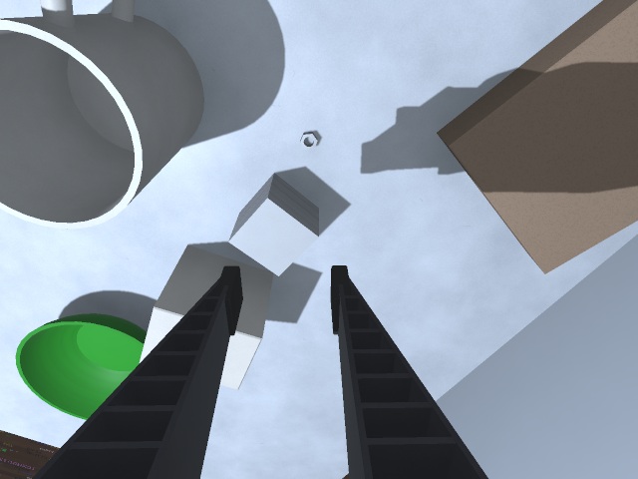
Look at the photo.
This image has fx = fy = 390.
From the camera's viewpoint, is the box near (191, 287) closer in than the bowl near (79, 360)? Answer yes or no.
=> Yes
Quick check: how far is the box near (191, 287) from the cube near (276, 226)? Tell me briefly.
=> About 71 mm apart.
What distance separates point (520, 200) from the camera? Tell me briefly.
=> 240 mm, roughly.
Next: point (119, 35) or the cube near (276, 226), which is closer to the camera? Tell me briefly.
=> Going with point (119, 35).
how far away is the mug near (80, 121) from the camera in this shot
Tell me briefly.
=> Approximately 235 mm.
